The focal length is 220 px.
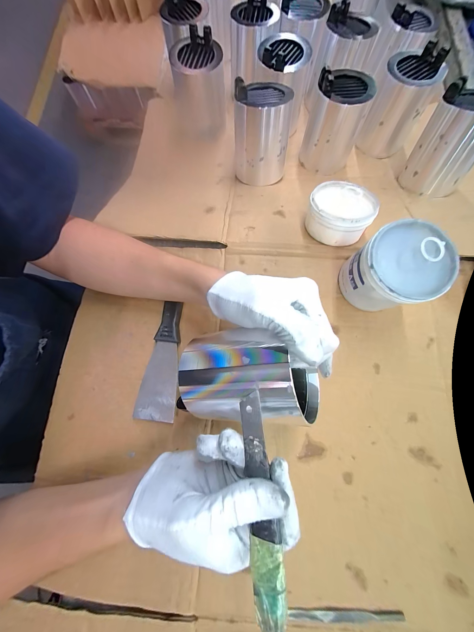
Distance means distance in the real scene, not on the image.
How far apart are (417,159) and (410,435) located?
1.368 ft

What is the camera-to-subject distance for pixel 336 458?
0.250 metres

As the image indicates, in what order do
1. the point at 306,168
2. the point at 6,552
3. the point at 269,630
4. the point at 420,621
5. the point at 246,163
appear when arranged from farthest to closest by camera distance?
the point at 306,168, the point at 246,163, the point at 420,621, the point at 6,552, the point at 269,630

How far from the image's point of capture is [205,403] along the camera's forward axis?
204 millimetres

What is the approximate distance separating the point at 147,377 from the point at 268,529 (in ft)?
0.632

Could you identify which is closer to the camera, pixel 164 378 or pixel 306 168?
pixel 164 378

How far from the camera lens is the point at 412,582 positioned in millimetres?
220

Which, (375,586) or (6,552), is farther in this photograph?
(375,586)

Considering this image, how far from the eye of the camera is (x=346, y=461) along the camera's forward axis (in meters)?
0.249

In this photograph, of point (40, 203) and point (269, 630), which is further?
point (40, 203)

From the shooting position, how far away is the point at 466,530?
237 millimetres

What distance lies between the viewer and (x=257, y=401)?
162 mm

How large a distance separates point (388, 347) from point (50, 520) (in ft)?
1.291

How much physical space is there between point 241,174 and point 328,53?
10.27 inches

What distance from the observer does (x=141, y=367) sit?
277 mm

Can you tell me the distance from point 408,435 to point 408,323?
0.440 feet

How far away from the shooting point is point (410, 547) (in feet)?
0.737

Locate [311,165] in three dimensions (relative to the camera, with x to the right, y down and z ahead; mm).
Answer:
(140, -283, 419)

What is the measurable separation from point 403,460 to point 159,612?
11.72 inches

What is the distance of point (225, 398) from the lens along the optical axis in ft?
0.644

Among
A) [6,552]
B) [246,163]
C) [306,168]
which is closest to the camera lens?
[6,552]

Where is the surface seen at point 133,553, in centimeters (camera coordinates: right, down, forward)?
(-11.0, 25.1, 23.0)

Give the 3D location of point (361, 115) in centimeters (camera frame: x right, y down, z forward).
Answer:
(18.5, -29.6, 33.0)
